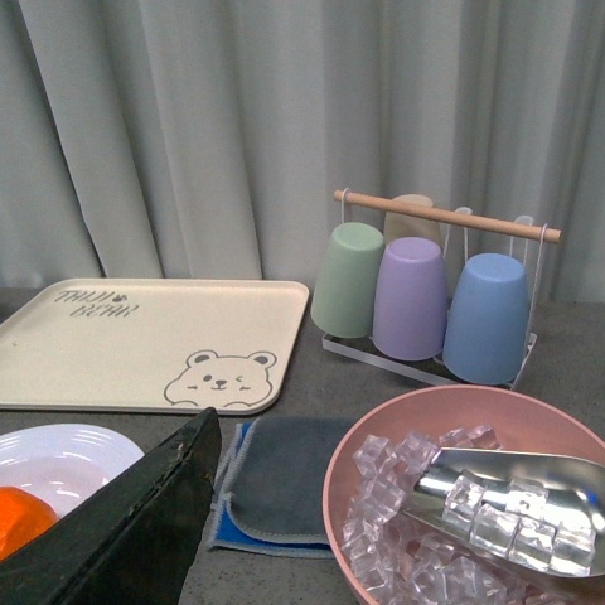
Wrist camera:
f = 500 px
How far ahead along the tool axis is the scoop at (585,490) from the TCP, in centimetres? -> Approximately 13.6 cm.
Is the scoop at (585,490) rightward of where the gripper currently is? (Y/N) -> Y.
